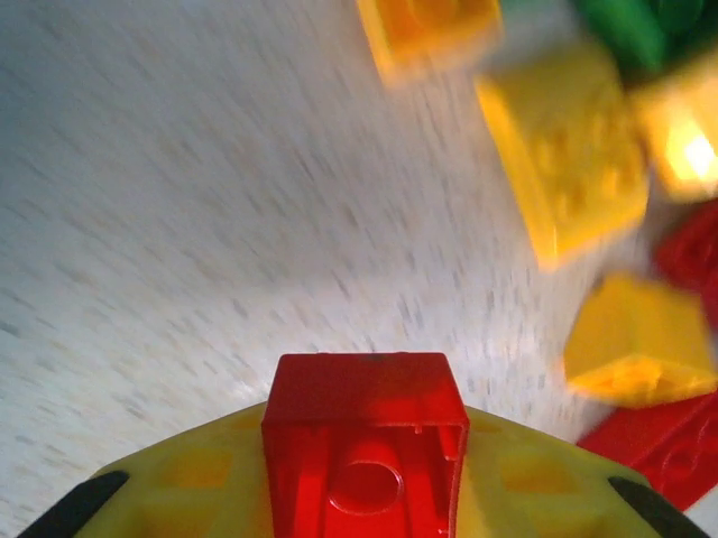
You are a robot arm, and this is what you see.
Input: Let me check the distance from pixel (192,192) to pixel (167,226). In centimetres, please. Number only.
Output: 1.4
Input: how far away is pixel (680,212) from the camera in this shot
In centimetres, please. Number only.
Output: 15.2
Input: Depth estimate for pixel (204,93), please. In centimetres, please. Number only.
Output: 13.0
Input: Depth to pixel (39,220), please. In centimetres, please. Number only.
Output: 13.3
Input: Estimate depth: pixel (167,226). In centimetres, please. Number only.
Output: 13.7
